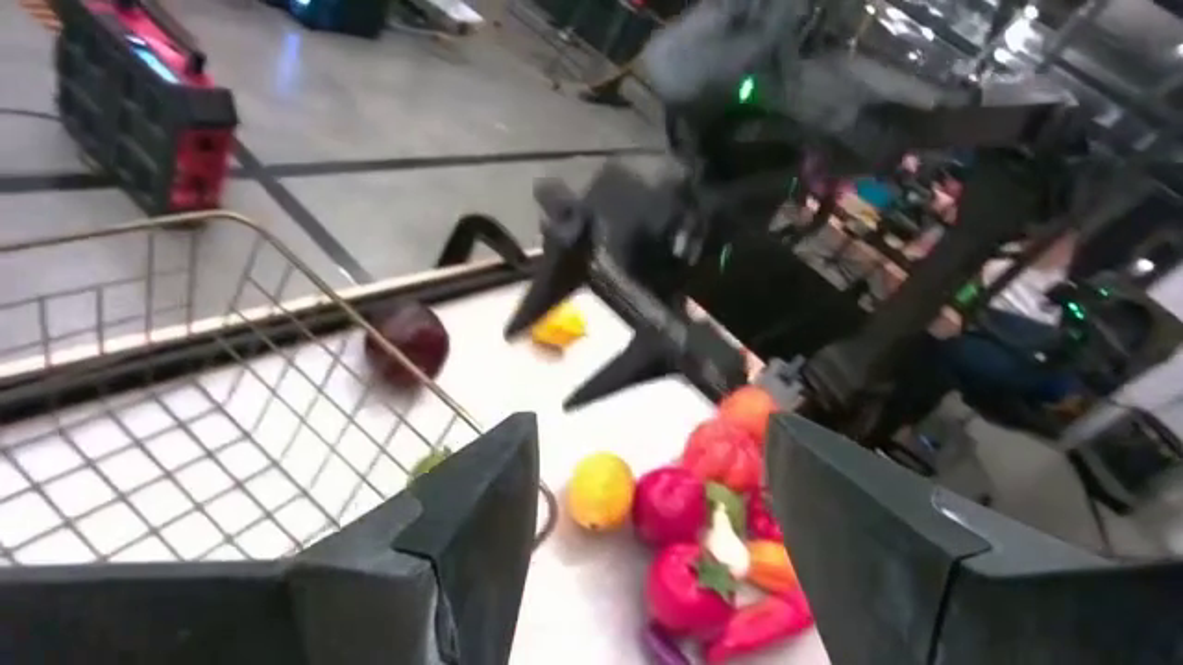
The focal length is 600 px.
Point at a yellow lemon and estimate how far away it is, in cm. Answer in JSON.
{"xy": [601, 486], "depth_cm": 48.2}
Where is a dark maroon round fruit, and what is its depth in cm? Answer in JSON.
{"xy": [409, 324], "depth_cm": 47.9}
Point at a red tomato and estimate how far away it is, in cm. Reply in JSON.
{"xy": [721, 455], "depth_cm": 58.4}
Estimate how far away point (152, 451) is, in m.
0.366
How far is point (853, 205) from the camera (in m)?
2.046
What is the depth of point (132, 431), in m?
0.369
